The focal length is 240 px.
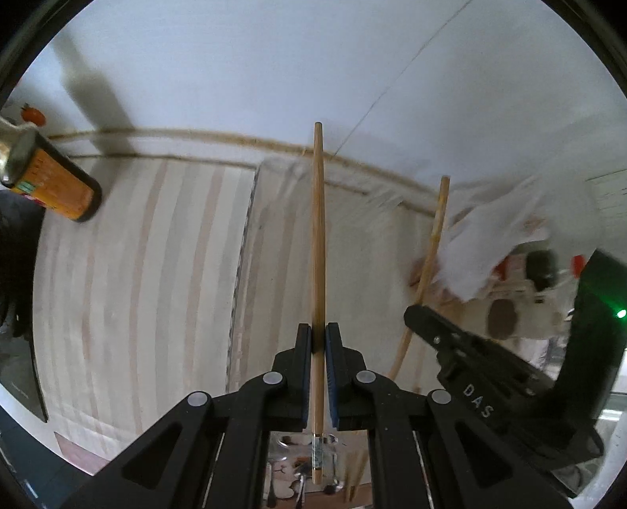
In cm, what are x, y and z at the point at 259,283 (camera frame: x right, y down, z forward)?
(-6.4, 3.4, 28.5)

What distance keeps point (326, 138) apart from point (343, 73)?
0.309 feet

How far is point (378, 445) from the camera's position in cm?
4.6

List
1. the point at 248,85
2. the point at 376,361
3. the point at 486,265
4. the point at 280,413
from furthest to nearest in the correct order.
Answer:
the point at 376,361 → the point at 486,265 → the point at 248,85 → the point at 280,413

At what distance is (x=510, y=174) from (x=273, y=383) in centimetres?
31.0

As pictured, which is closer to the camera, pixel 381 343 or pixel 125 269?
pixel 125 269

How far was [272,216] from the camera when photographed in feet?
0.978

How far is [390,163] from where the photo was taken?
0.873ft

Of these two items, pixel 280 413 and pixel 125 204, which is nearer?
pixel 280 413

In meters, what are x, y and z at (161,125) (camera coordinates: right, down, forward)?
(-0.183, -0.159, 0.221)

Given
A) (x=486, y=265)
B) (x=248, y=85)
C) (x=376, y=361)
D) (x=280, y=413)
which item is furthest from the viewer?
(x=376, y=361)

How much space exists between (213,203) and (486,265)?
339 mm

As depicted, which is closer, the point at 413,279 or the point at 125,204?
the point at 125,204

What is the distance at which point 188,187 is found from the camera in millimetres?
273

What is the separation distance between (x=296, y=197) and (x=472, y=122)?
0.226 meters

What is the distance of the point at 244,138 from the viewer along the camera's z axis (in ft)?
0.834

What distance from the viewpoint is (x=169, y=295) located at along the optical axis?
0.831 ft

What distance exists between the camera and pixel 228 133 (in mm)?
245

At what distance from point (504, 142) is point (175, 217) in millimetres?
374

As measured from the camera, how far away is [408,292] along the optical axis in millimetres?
343

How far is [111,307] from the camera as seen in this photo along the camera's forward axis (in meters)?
0.225

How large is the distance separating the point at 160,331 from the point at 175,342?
0.023m

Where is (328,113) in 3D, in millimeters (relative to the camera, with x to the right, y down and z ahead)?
(14, -132, 201)
